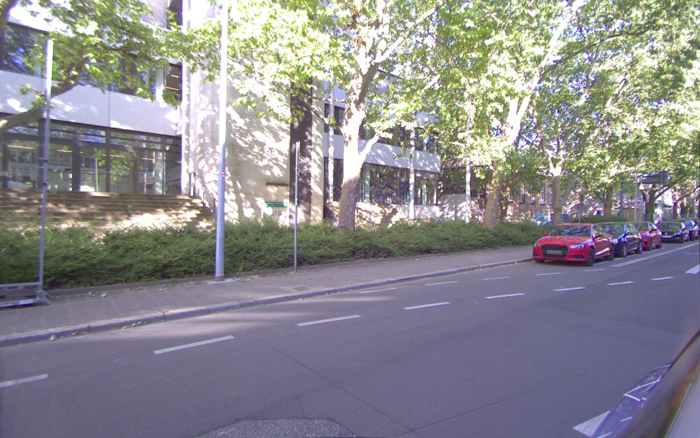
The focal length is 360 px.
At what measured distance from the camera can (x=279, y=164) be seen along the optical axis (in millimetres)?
18160

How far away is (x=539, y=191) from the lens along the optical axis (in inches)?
1856

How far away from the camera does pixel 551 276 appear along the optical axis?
372 inches

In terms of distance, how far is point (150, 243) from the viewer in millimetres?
7927

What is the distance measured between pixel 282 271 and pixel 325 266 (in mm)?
1370

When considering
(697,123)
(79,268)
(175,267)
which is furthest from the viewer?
(697,123)

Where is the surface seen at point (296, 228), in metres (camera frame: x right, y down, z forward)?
(-1.56, 0.42, 11.44)

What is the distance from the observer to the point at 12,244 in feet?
21.9

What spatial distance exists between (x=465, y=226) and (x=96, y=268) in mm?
14011

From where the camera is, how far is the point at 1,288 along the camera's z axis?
5.55 meters

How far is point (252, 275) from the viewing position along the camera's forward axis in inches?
335

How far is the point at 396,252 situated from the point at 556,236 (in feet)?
19.1

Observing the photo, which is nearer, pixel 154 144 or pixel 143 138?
pixel 154 144

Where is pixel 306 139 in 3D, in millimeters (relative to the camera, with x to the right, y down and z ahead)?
(-2073, -3847, 19222)

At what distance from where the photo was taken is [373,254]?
1164cm

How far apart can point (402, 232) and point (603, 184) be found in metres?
23.4

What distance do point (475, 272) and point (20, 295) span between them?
32.9ft

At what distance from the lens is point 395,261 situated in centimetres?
1132

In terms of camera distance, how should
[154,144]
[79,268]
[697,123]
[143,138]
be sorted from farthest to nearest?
[697,123], [143,138], [154,144], [79,268]

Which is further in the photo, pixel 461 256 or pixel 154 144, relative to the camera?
pixel 154 144

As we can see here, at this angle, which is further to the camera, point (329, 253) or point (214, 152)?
point (214, 152)

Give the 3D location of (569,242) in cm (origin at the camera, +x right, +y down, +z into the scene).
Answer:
(749, 88, 1209)

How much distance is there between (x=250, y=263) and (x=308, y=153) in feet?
37.2
